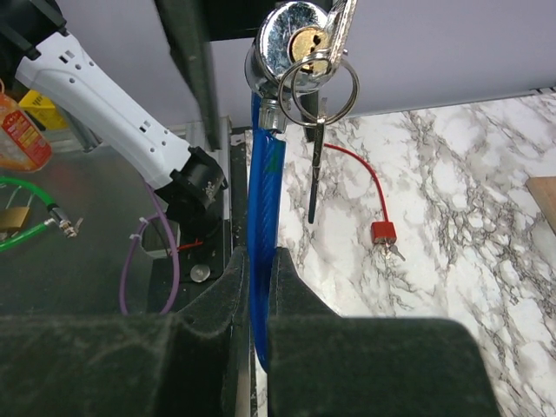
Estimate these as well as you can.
### How do the spot at x=148, y=359 and the spot at x=224, y=28 compare, which is closer to the camera?
the spot at x=148, y=359

### Find the distance between the spot at x=325, y=208 and the camera. No need to be exact.
about 58 centimeters

### Which sits closer to the camera, the spot at x=526, y=167 or the spot at x=321, y=259, in this frame?
the spot at x=321, y=259

### The spot at x=312, y=238 vs the spot at x=522, y=58, which is nearer the lens?
the spot at x=312, y=238

### Distance between the spot at x=312, y=238 and the spot at x=148, y=359 please
No need to be exact.
about 52 centimeters

### Find the distance between the spot at x=224, y=28 and the spot at x=522, y=58. No need to be exact.
about 79 centimeters

